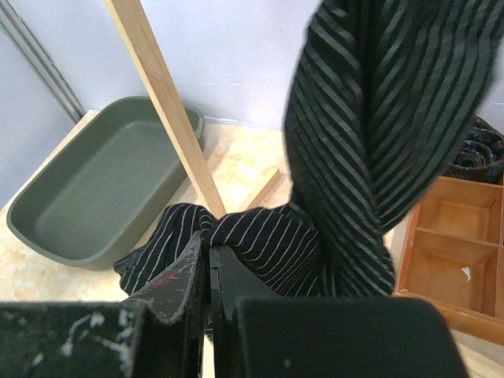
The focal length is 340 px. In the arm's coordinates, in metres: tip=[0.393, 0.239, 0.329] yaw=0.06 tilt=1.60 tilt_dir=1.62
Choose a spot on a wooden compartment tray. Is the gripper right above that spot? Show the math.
Wooden compartment tray: at (485, 281)
Spot straight below the gripper: (210, 238)
Gap right in the picture: about 0.242 m
Gap up in the picture: about 0.093 m, ignoring height (the point only appears below the landing spot because of the viewpoint)
Picture right, in the arm's axes = (cos(yaw), sin(yaw)) = (cos(0.06), sin(0.06)) = (0.998, 0.060)
Picture up, in the arm's axes = (-sin(yaw), cos(yaw)) = (-0.060, 0.998)
Move = gap right * picture right + gap up * picture up = 0.242 * (0.998, 0.060) + 0.093 * (-0.060, 0.998) = (0.236, 0.107) m
Goal = tip + move = (0.393, 0.239) + (0.236, 0.107) = (0.629, 0.346) m
Distance to move = sqrt(0.236^2 + 0.107^2) = 0.259 m
Lined up (within 0.02 m)? 0.259 >= 0.02, so no
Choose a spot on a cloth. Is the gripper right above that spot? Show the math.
Cloth: at (480, 161)
Spot straight below the gripper: (210, 238)
Gap right in the picture: about 0.291 m
Gap up in the picture: about 0.233 m
Picture right, in the arm's axes = (cos(yaw), sin(yaw)) = (cos(0.06), sin(0.06)) = (0.998, 0.060)
Picture up, in the arm's axes = (-sin(yaw), cos(yaw)) = (-0.060, 0.998)
Move = gap right * picture right + gap up * picture up = 0.291 * (0.998, 0.060) + 0.233 * (-0.060, 0.998) = (0.276, 0.250) m
Goal = tip + move = (0.393, 0.239) + (0.276, 0.250) = (0.669, 0.489) m
Distance to move = sqrt(0.276^2 + 0.250^2) = 0.372 m
Lined up (within 0.02 m)? 0.372 >= 0.02, so no
